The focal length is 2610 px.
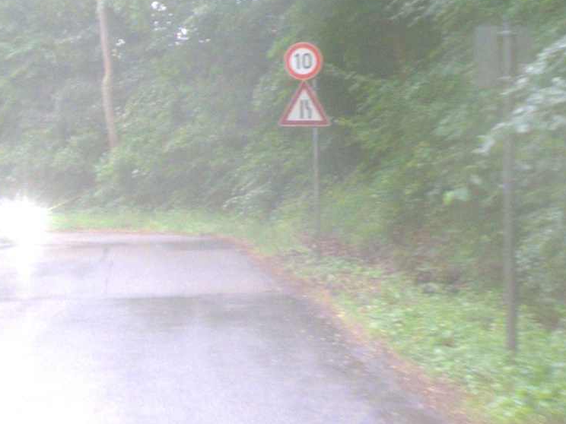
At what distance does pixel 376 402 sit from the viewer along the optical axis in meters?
17.2

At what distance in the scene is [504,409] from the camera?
52.2ft

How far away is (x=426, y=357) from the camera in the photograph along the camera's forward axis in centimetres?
2112

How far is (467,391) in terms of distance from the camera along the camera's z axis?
57.4 ft

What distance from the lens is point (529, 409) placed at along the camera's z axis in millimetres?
15226

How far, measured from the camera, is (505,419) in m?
15.7

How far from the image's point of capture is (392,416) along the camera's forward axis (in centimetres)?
1639
